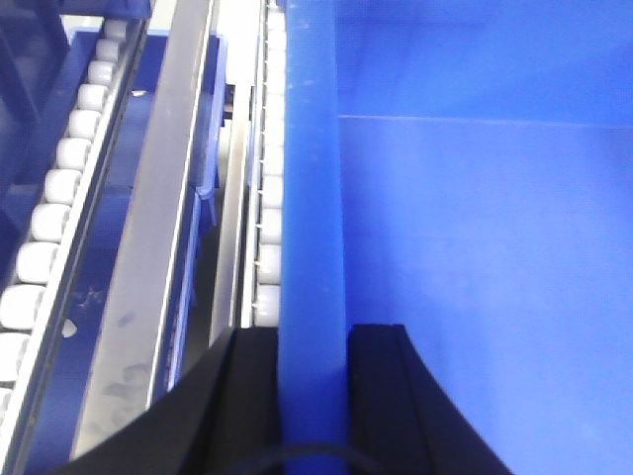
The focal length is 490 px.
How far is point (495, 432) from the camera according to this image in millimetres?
256

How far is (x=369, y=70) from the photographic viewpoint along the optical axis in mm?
294

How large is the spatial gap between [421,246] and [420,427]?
227 mm

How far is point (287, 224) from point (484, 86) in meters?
0.244

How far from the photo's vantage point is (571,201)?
31.7 cm

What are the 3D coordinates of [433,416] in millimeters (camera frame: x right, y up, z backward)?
(21, -32, -80)

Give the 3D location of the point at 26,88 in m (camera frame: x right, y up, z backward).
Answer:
(-0.229, 0.107, -0.406)

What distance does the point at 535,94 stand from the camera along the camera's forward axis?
0.315 meters

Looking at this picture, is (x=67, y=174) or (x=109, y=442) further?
(x=67, y=174)

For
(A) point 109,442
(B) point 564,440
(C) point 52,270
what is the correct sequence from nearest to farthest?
(A) point 109,442 → (B) point 564,440 → (C) point 52,270

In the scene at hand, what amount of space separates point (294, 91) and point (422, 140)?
0.206 metres

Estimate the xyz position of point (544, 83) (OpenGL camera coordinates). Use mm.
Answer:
(150, 84, -306)

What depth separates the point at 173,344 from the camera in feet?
1.063

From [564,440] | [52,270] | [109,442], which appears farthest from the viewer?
[52,270]

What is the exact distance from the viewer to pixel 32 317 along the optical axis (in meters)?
0.347

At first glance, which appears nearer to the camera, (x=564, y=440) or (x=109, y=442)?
(x=109, y=442)

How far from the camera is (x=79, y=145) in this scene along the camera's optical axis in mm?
450

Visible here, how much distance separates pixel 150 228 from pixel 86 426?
135 millimetres

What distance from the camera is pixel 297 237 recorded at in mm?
110

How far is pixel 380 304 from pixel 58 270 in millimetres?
250

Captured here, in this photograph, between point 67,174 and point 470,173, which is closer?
point 470,173

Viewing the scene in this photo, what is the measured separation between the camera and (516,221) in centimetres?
30.8

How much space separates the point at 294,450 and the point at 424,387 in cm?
2.5
